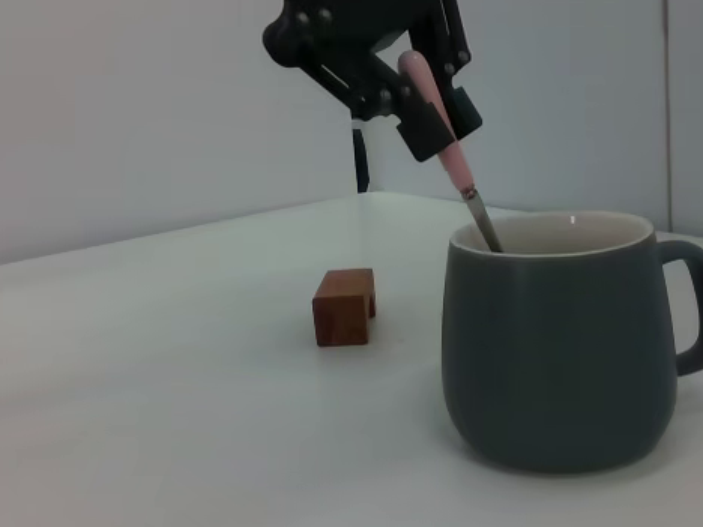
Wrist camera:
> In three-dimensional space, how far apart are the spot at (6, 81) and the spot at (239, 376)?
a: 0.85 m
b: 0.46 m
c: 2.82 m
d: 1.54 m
b
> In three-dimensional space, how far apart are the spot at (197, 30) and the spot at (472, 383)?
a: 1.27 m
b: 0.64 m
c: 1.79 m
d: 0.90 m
b
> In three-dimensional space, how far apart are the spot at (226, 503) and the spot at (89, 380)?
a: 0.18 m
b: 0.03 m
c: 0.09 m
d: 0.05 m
a
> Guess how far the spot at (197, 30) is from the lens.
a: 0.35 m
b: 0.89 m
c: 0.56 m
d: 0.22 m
b
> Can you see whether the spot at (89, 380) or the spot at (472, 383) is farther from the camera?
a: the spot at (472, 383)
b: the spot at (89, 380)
b
